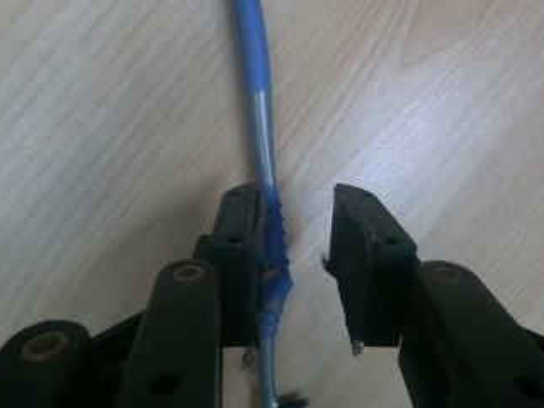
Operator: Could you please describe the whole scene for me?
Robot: A blue toothbrush with a partly see-through handle lies on a surface with a pale wood-grain pattern. The two jaws of a gripper reach in from the bottom of the view, with the handle lying between them, close to the left jaw.
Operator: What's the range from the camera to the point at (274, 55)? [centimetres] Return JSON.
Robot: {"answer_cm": 12.9}
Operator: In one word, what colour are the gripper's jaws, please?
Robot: Black
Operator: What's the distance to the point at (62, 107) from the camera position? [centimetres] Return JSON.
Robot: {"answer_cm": 12.0}
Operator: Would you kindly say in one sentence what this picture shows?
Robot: The picture shows an open gripper positioned around a toothbrush on a wood-grain surface.
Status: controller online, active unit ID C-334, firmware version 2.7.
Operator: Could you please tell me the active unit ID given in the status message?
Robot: It is C-334.
